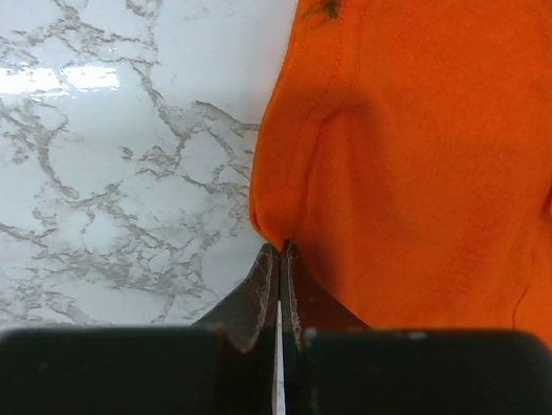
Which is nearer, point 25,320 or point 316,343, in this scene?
point 316,343

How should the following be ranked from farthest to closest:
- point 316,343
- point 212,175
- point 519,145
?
point 519,145 → point 212,175 → point 316,343

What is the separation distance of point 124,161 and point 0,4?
0.05 m

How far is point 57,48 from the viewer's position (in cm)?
10.9

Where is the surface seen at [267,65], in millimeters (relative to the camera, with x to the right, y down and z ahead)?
(-3, -43, 124)

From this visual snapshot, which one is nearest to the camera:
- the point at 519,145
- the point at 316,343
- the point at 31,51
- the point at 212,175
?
the point at 316,343

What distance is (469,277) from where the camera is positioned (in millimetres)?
176

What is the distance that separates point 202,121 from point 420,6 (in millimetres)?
78

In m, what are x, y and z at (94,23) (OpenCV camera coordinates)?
(-0.048, -0.049, 0.108)

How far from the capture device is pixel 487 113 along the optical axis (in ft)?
0.49

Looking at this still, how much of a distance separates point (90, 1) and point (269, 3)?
48mm

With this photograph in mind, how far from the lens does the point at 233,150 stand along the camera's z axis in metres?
0.13

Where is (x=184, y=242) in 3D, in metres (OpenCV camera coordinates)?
(-0.031, 0.012, 0.143)

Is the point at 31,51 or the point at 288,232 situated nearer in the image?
the point at 31,51

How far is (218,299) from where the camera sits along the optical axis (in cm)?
15.7

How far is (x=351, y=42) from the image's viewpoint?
124 mm

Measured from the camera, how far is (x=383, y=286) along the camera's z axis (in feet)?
0.56

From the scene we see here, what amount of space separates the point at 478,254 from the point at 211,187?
0.382 ft

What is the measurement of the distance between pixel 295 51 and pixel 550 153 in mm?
117

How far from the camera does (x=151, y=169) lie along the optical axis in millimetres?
129

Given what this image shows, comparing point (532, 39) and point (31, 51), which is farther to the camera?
point (532, 39)

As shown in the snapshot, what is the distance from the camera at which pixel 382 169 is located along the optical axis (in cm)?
14.6

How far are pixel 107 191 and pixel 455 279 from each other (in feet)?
0.47
